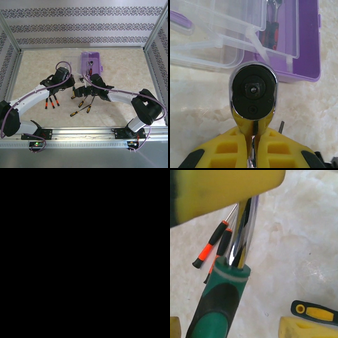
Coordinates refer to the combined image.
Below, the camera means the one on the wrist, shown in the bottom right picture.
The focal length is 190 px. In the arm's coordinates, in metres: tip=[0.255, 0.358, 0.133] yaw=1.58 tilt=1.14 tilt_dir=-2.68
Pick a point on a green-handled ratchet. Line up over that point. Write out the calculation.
Green-handled ratchet: at (219, 320)
Where the gripper would land: (229, 326)
Error right in the image ~ 0.010 m, after correcting for the viewing angle (in raw pixels, the point is left of the landing spot)
Error up in the image ~ 0.000 m
Image right, in the arm's axes = (cos(yaw), sin(yaw)) = (cos(1.58), sin(1.58)) = (-0.009, 1.000)
Image up, in the arm's axes = (-sin(yaw), cos(yaw)) = (-1.000, -0.009)
Move = error right * image right + error up * image up = 0.010 * (-0.009, 1.000) + 0.000 * (-1.000, -0.009) = (0.000, 0.010) m
New position = tip + move = (0.255, 0.358) + (0.000, 0.010) = (0.255, 0.368) m
Length of the move = sqrt(0.000**2 + 0.010**2) = 0.010 m
Lined up before moving (within 0.02 m)? 0.010 < 0.02, so yes
